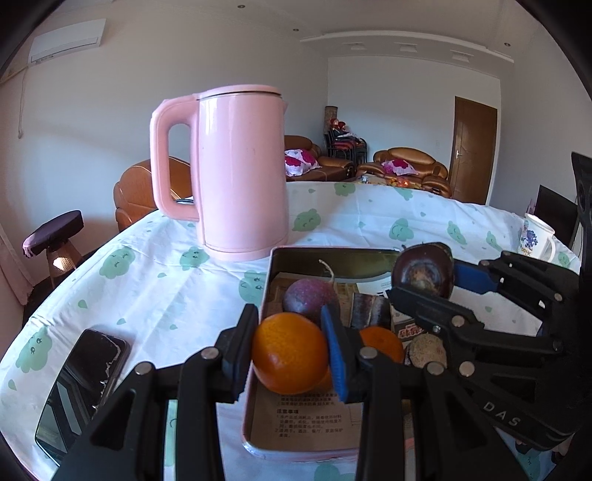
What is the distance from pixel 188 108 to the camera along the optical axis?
210mm

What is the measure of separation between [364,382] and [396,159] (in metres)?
3.89

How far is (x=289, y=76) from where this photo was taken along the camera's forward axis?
114.61 inches

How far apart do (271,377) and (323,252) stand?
177mm

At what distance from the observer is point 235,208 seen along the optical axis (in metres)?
0.28

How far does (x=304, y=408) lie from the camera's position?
0.13m

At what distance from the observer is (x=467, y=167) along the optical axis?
117.06 inches

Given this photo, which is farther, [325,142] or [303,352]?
[325,142]

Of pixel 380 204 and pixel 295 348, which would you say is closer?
pixel 295 348

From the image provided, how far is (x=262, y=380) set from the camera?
0.09m

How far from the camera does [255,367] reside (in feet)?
0.30

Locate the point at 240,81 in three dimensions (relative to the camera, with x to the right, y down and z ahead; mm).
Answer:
(-648, -2278, 2310)

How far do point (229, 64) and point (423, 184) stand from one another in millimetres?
3137

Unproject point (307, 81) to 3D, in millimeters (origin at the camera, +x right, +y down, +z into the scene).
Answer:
(325, -3160, 3282)

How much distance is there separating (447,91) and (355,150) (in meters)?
2.30

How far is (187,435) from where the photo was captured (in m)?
0.04

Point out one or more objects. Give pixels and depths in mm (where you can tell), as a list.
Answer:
- metal tin tray (264, 303)
- purple passion fruit (309, 296): 172 mm
- black phone (81, 384)
- white mug (534, 236)
- tall pink kettle (236, 177): 263 mm

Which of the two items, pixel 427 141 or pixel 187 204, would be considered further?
pixel 427 141
